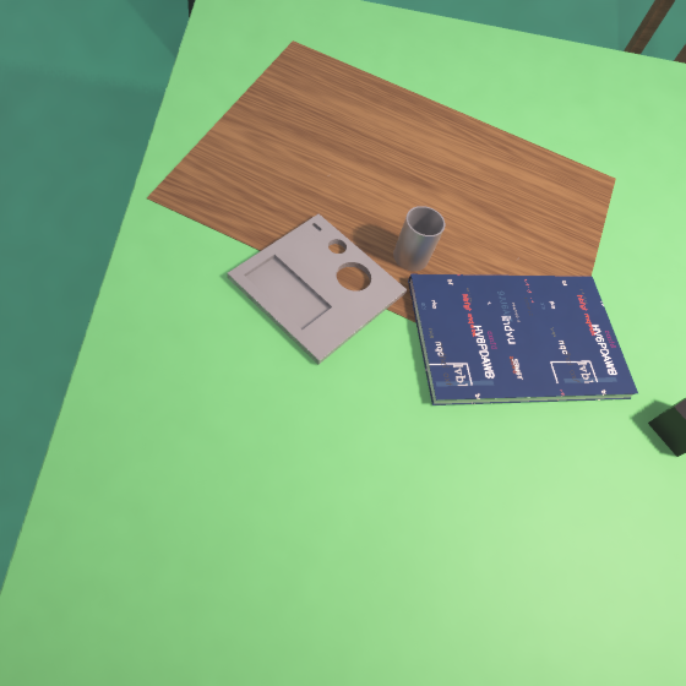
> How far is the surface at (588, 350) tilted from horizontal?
Approximately 0°.
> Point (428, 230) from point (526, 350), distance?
Approximately 19 cm.
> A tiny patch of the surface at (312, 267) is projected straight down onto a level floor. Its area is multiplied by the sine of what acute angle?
Approximately 90°.
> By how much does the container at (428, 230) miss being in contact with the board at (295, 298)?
Approximately 3 cm.
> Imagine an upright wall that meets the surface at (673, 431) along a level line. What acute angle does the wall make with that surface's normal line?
Approximately 90°.
